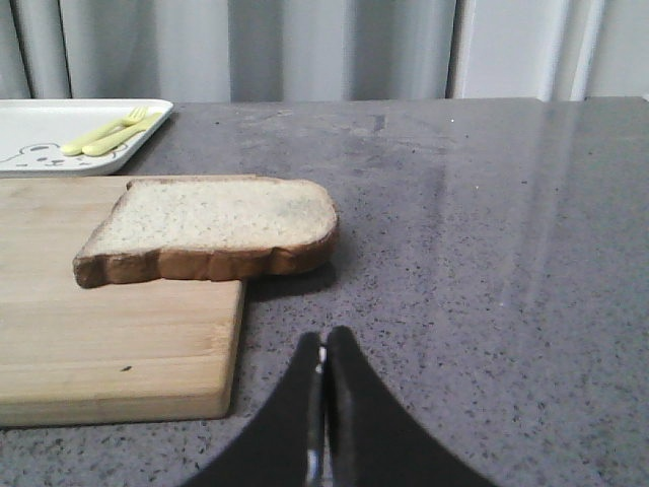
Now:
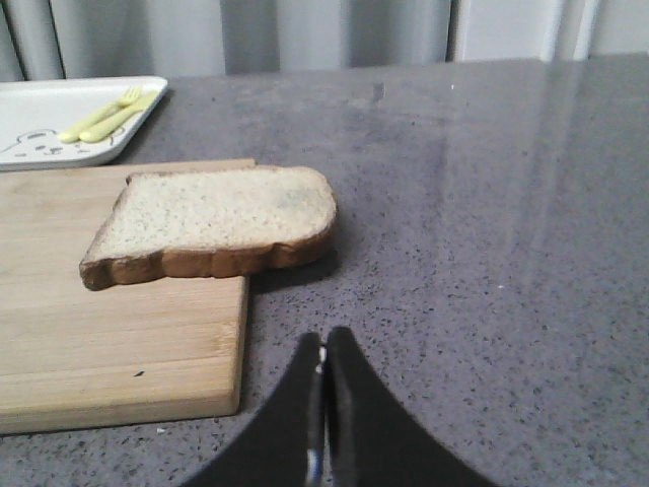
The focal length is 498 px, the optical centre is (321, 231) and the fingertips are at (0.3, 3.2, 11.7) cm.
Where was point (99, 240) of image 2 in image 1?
[96, 238]
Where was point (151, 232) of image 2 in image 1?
[149, 233]
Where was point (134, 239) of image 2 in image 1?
[131, 239]
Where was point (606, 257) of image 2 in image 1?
[609, 280]
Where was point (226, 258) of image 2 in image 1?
[224, 260]
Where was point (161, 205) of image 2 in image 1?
[161, 209]
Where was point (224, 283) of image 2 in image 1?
[220, 286]
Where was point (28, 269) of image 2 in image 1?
[21, 266]
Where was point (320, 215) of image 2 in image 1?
[321, 224]
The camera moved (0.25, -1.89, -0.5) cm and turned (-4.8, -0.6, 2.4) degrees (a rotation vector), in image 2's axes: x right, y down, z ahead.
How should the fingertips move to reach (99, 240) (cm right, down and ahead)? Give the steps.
Match in image 1: (96, 238)
Lens distortion: small
With the camera's turn undone = (96, 238) rotated by (4.8, 0.6, -2.4) degrees = (102, 206)
Shift in y = 206 - 240 = -34 px
Pixels from centre = 206 - 231 = -25 px
Depth = (focal length * move down - pixels from centre * move ahead) / shift = (498 * (-1.89) - (-25) * (-0.5)) / (-34) = (-941.22 - 12.5) / (-34) = -953.72 / (-34) = 28.1 cm
Right of the camera = (x - centre x) * depth / focal length = (99 - 321) * 28.1 / 498 = -12.5 cm
Down from the camera = (y - centre y) * depth / focal length = (240 - 231) * 28.1 / 498 = 0.5 cm
Offset = (right, down, depth) - fingertips = (-12.5, 0.5, 28.1) - (0.3, 3.2, 11.7) = (-12.8, -2.7, 16.4) cm
If I closed now, would that point be between the fingertips? no
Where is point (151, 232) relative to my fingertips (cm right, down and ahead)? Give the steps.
Match in image 1: (149, 233)
Lens distortion: small
With the camera's turn undone = (149, 233) rotated by (4.8, 0.6, -2.4) degrees = (154, 198)
Shift in y = 198 - 232 = -34 px
Pixels from centre = 198 - 231 = -33 px
Depth = (focal length * move down - pixels from centre * move ahead) / shift = (498 * (-1.89) - (-33) * (-0.5)) / (-34) = (-941.22 - 16.5) / (-34) = -957.72 / (-34) = 28.2 cm
Right of the camera = (x - centre x) * depth / focal length = (151 - 321) * 28.2 / 498 = -9.6 cm
Down from the camera = (y - centre y) * depth / focal length = (232 - 231) * 28.2 / 498 = 0.1 cm
Offset = (right, down, depth) - fingertips = (-9.6, 0.1, 28.2) - (0.3, 3.2, 11.7) = (-9.9, -3.1, 16.5) cm
If I closed now, would that point be between the fingertips? no
